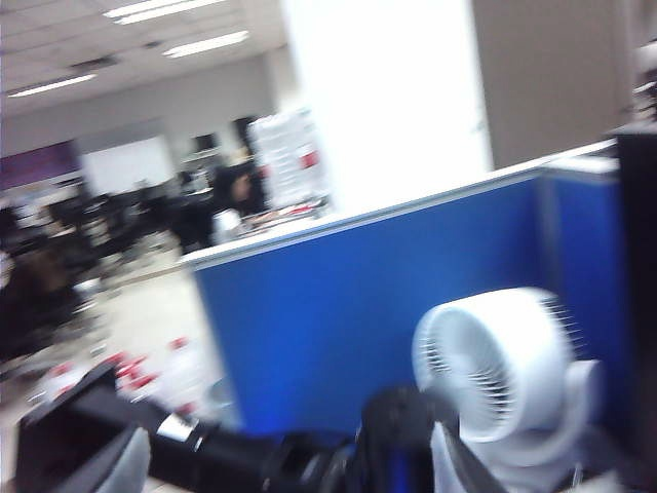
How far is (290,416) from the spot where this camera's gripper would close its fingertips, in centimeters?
70.5

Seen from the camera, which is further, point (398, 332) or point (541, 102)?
point (541, 102)

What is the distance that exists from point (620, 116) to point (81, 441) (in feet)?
6.466

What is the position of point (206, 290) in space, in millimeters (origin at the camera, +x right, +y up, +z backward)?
(-187, -66, -685)

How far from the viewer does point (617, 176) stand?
365mm

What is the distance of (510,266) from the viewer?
769 mm

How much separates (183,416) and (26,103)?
15.047 ft

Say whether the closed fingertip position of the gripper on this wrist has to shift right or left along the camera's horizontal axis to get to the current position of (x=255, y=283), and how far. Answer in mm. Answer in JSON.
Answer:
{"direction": "left", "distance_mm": 109}

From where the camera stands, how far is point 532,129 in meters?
1.736

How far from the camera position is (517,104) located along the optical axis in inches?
67.57

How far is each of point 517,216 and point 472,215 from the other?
80mm

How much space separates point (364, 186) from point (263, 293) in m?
1.163

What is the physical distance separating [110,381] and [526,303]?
19.94 inches

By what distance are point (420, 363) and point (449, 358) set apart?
0.047 m

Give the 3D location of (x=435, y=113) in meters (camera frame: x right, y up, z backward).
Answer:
(0.378, 0.490, -1.745)

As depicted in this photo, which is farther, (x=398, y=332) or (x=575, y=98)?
(x=575, y=98)

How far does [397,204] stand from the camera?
2.328 ft

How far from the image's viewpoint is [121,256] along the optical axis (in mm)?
3841

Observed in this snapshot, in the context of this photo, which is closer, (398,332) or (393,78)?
(398,332)

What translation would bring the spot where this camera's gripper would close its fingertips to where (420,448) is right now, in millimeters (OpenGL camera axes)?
(60, -85, -185)

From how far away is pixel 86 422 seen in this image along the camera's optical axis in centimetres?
40.2

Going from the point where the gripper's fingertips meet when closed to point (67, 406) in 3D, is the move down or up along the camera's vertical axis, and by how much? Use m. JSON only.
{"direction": "down", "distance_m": 0.102}

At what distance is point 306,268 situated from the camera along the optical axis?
70.3cm

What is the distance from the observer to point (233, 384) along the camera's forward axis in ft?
2.384

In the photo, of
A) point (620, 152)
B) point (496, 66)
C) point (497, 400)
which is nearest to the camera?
point (620, 152)

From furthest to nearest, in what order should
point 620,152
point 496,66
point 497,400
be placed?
point 496,66 > point 497,400 > point 620,152

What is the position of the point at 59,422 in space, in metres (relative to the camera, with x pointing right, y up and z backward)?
(-0.235, -0.152, -0.400)
